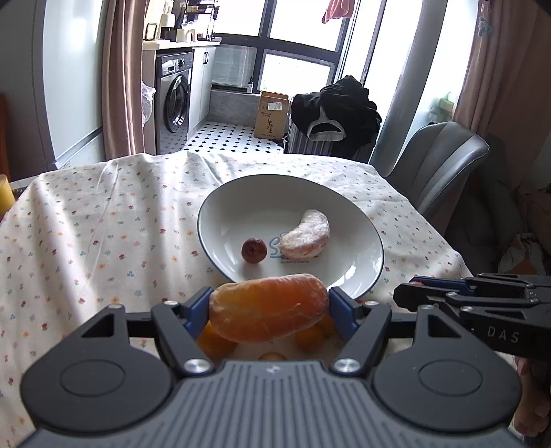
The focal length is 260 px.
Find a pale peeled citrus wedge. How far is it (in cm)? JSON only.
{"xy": [305, 234], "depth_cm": 29.0}
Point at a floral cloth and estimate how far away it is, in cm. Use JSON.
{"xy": [103, 224], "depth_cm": 27.0}
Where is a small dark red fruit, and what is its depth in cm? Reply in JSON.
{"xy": [254, 251], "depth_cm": 25.8}
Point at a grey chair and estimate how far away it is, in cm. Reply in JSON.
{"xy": [437, 162], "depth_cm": 95.4}
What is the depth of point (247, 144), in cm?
226.8
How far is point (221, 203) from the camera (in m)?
0.295
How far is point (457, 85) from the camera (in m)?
0.866
